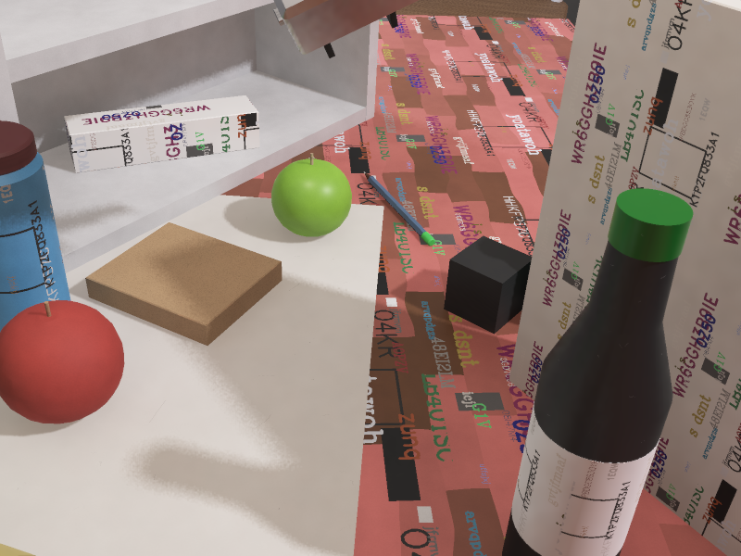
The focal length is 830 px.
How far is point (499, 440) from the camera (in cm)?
54.1
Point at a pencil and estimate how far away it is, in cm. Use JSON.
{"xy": [401, 210], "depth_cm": 76.9}
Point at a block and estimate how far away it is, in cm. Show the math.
Location: (487, 284)
Edge pixels: (469, 322), (503, 245)
Size in pixels = √((503 − 469)² + (322 − 245)²) = 84 px
Real size ≈ 6.6 cm
Depth = focal length × real size ÷ size in pixels = 830 × 6.6 ÷ 84 = 65.2 cm
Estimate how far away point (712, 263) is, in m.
0.42
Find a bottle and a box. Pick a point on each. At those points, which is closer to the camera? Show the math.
Bottle: at (603, 393), depth ≈ 35.8 cm
Box: at (161, 132), depth ≈ 79.1 cm
Comparison: 35.8 < 79.1
Closer to the camera: bottle
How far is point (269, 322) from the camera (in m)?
0.63
